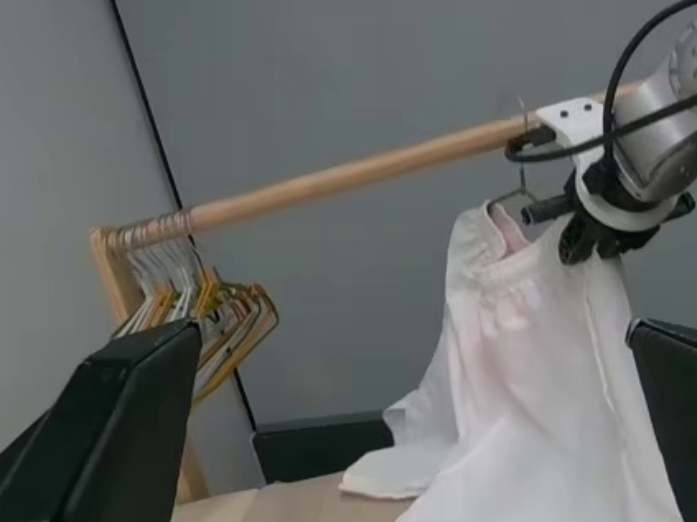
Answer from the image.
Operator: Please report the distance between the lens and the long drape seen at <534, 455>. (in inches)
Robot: Approximately 20.3 in.
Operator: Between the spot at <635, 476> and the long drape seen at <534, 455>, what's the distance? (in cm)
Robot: 9.4 cm
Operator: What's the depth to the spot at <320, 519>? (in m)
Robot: The spot at <320, 519> sits about 0.593 m away.
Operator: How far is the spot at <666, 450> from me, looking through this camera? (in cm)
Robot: It's 9.5 cm away.
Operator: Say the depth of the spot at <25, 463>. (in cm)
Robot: About 6.4 cm.
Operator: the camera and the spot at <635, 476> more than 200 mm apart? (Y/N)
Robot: Y
